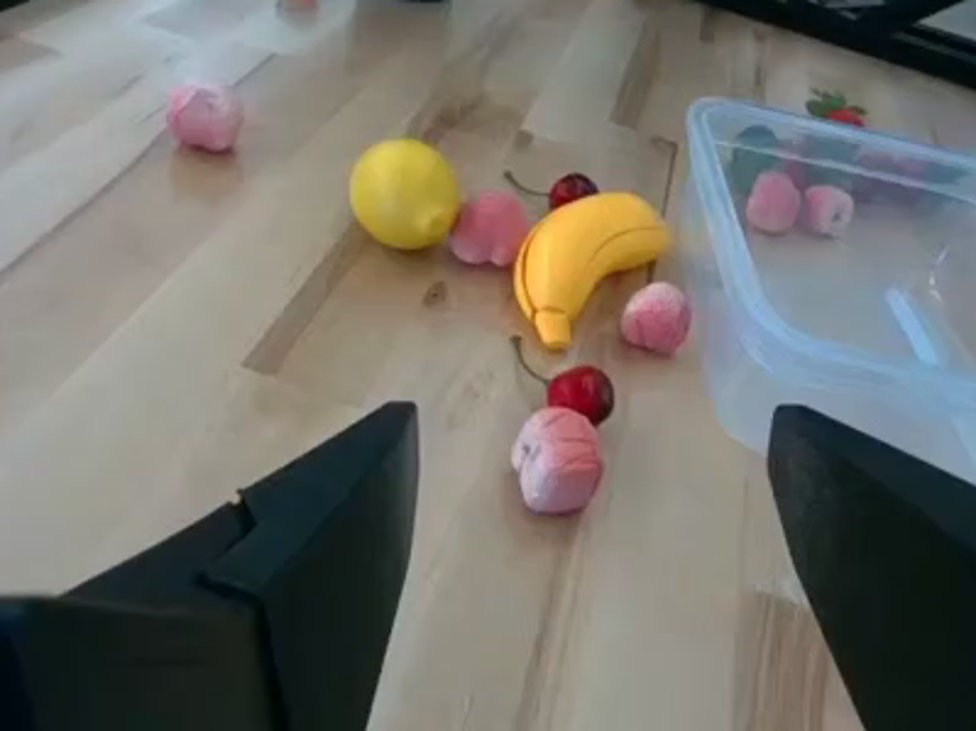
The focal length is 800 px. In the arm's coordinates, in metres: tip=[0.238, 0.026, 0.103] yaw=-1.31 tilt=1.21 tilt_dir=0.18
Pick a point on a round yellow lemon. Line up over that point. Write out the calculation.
Round yellow lemon: pixel (402, 177)
Where the gripper would land: below the image
Offset right in the image ≈ -0.043 m
Offset up in the image ≈ 0.256 m
Image right, in the arm's axes = (cos(yaw), sin(yaw)) = (cos(-1.31), sin(-1.31)) = (0.258, -0.966)
Image up, in the arm's axes = (-sin(yaw), cos(yaw)) = (0.966, 0.258)
Move = offset right × image right + offset up × image up = -0.043 × (0.258, -0.966) + 0.256 × (0.966, 0.258) = (0.236, 0.108) m
Target = tip + move = (0.238, 0.026) + (0.236, 0.108) = (0.474, 0.134) m
Distance to move = √(0.236² + 0.108²) = 0.260 m
Lined up before the move (within 0.02 m)? 0.260 ≥ 0.02, so no
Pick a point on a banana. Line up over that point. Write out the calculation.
Banana: pixel (602, 233)
Where the gripper would land: below the image
Offset right in the image ≈ 0.059 m
Offset up in the image ≈ 0.249 m
Image right, in the arm's axes = (cos(yaw), sin(yaw)) = (cos(-1.31), sin(-1.31)) = (0.258, -0.966)
Image up, in the arm's axes = (-sin(yaw), cos(yaw)) = (0.966, 0.258)
Move = offset right × image right + offset up × image up = 0.059 × (0.258, -0.966) + 0.249 × (0.966, 0.258) = (0.256, 0.007) m
Target = tip + move = (0.238, 0.026) + (0.256, 0.007) = (0.494, 0.033) m
Distance to move = √(0.256² + 0.007²) = 0.256 m
Lined up before the move (within 0.02 m)? 0.256 ≥ 0.02, so no
